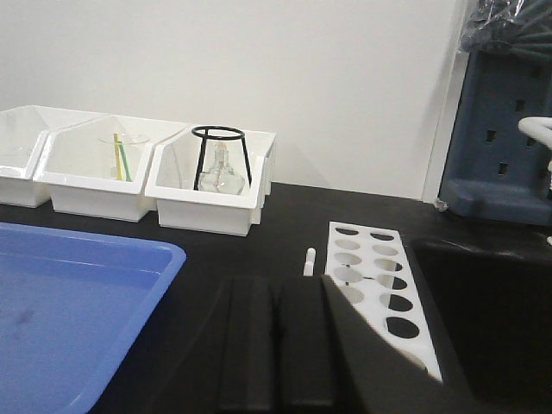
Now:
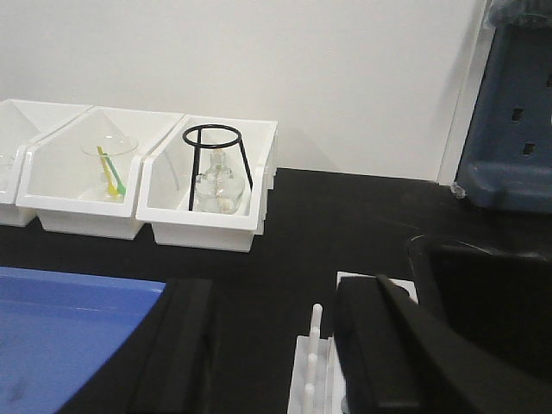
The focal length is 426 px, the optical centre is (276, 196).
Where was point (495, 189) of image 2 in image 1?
[474, 198]
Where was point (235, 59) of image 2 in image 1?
[240, 80]
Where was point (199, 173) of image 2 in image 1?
[204, 164]
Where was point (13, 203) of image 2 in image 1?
[30, 178]
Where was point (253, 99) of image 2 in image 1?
[254, 116]
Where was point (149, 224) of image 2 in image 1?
[154, 208]
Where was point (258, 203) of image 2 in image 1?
[257, 186]
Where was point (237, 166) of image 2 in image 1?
[238, 164]
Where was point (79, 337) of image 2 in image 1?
[85, 283]
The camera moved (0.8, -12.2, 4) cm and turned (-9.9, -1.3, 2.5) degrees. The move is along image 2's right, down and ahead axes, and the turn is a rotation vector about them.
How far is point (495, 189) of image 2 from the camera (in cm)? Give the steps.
Same point in image 1: (474, 198)
Lens distortion: small
Without the rotation = (474, 198) rotated by (9.9, 1.3, -2.5) degrees = (487, 114)
Parallax in y = 114 - 189 = -75 px
Pixels from centre = 114 - 196 = -82 px
Depth = (focal length × move down - pixels from centre × move ahead) / parallax = (426 × (-12.2) - (-82) × 4) / (-75) = (-5197.2 - (-328)) / (-75) = -4869.2 / (-75) = 64.9 cm
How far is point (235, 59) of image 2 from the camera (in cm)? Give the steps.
Same point in image 1: (240, 80)
Lens distortion: small
Without the rotation = (240, 80) rotated by (9.9, 1.3, -2.5) degrees = (241, -2)
Parallax in y = -2 - 59 = -61 px
Pixels from centre = -2 - 196 = -198 px
Depth = (focal length × move down - pixels from centre × move ahead) / parallax = (426 × (-12.2) - (-198) × 4) / (-61) = (-5197.2 - (-792)) / (-61) = -4405.2 / (-61) = 72.2 cm
